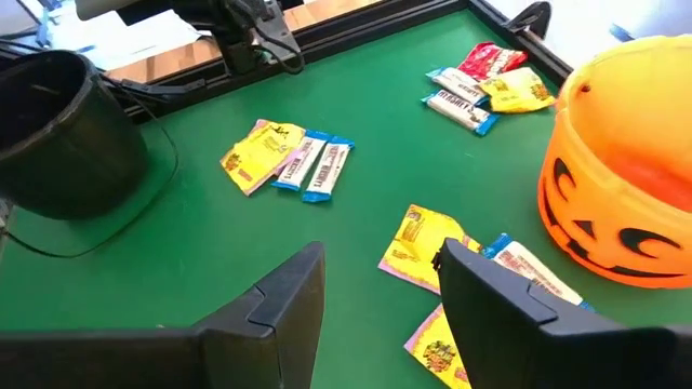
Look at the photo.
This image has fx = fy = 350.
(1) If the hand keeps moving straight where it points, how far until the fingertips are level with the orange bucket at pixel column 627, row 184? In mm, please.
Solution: That'd be 96 mm.
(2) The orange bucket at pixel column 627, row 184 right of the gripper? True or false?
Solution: true
